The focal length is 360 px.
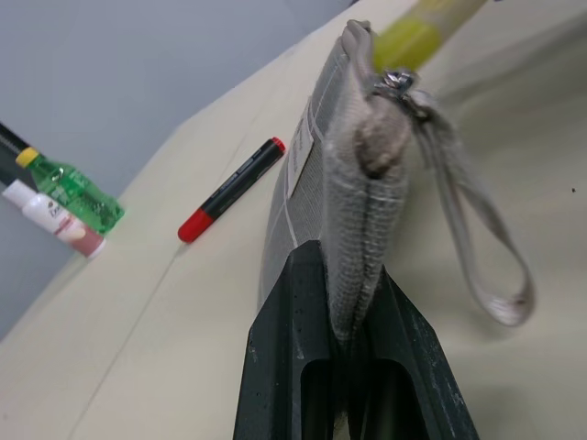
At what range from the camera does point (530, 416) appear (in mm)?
88

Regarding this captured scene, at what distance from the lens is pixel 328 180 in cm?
6.0

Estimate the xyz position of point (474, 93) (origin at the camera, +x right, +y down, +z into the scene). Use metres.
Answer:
(0.101, -0.073, 0.201)

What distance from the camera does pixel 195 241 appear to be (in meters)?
0.330

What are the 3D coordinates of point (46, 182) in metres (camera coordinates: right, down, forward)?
(-0.365, -0.060, 0.533)

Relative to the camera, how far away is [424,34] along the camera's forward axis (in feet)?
0.447

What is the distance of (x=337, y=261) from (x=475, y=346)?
6.9 centimetres

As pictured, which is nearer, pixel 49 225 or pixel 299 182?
pixel 299 182

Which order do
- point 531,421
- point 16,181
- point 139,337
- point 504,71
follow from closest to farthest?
point 531,421
point 504,71
point 139,337
point 16,181

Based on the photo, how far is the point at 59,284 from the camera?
56.2cm

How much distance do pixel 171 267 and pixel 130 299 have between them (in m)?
0.054

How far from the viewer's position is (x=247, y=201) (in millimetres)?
317

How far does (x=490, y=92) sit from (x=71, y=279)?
1.880ft

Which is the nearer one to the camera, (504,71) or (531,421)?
(531,421)

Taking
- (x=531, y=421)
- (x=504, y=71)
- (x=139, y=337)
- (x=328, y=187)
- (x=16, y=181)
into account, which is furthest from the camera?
(x=16, y=181)

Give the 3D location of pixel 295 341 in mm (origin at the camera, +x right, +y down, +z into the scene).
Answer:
(0, 19, 60)

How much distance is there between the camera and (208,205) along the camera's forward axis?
32.7cm

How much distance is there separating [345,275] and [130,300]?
0.320 meters

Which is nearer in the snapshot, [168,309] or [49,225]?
[168,309]

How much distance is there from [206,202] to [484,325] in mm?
266

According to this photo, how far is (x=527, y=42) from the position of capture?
204mm

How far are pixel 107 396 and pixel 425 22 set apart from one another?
0.934ft

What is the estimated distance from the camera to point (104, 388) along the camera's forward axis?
0.838 ft
